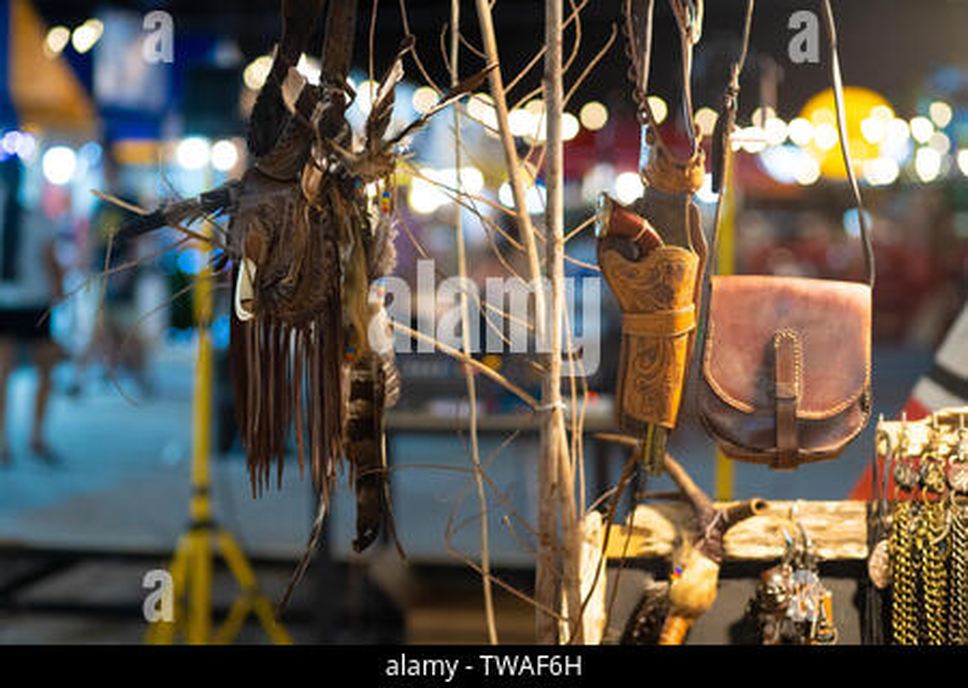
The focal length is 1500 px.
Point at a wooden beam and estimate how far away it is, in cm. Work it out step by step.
Pixel: (749, 534)
Edges: (611, 534), (865, 527)
Size in pixels = sqrt((865 - 611)^2 + (534 - 527)^2) = 254 px
Physical size: about 36.3 cm
Distance = focal length * physical size / size in pixels = 1500 * 36.3 / 254 = 214.4 cm
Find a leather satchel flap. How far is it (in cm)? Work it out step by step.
Pixel: (799, 317)
Edges: (706, 336), (870, 347)
Size in pixels = sqrt((870 - 706)^2 + (347 - 336)^2) = 164 px
Physical size: about 21.2 cm
Distance = focal length * physical size / size in pixels = 1500 * 21.2 / 164 = 193.9 cm
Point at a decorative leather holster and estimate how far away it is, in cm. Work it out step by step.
Pixel: (648, 314)
Edges: (635, 213), (659, 424)
Size in pixels = sqrt((659 - 635)^2 + (424 - 213)^2) = 212 px
Physical size: about 26.5 cm
Distance = focal length * physical size / size in pixels = 1500 * 26.5 / 212 = 187.5 cm
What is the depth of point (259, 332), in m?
1.890
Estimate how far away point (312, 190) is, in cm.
181.6
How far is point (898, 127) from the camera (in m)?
2.504
